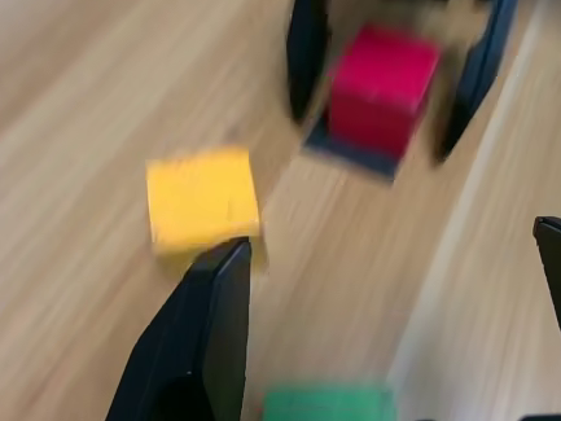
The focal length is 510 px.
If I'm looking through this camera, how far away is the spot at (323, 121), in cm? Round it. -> 26 cm.
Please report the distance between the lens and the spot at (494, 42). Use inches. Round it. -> 9 in.
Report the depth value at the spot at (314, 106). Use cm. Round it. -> 26 cm.
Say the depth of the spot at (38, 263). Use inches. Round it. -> 9 in.
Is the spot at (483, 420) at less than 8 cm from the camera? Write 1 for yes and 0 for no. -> 0
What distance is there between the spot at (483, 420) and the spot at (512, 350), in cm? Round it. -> 3 cm.
